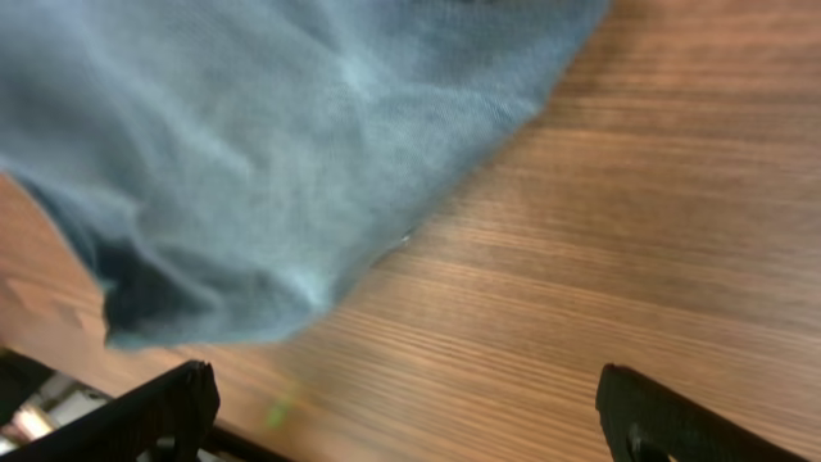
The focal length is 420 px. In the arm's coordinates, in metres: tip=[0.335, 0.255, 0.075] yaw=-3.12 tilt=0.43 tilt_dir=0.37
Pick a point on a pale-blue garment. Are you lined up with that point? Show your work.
Pale-blue garment: pixel (240, 135)
Where the gripper would land: (497, 208)
Error right in the image ~ -0.116 m
Error up in the image ~ 0.016 m
Image right, in the arm's axes = (cos(yaw), sin(yaw)) = (cos(-3.12), sin(-3.12)) = (-1.000, -0.022)
Image up, in the arm's axes = (-sin(yaw), cos(yaw)) = (0.022, -1.000)
Move = error right * image right + error up * image up = -0.116 * (-1.000, -0.022) + 0.016 * (0.022, -1.000) = (0.116, -0.013) m
Target = tip + move = (0.335, 0.255) + (0.116, -0.013) = (0.451, 0.242) m
Distance to move = sqrt(0.116**2 + (-0.013)**2) = 0.117 m
Lined up (within 0.02 m)? 0.117 >= 0.02, so no
